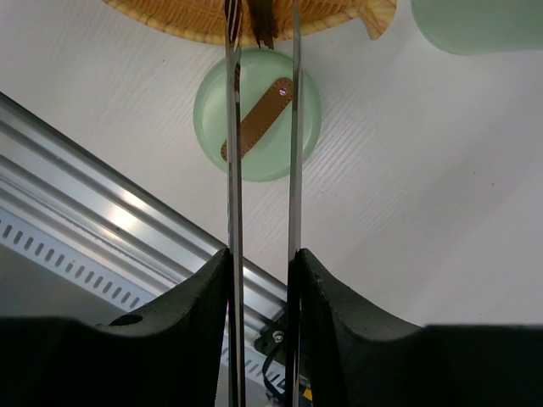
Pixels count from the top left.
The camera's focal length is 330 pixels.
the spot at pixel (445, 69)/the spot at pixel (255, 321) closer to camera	the spot at pixel (445, 69)
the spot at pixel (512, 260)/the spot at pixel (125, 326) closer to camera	the spot at pixel (125, 326)
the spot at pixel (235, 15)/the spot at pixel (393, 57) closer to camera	the spot at pixel (235, 15)
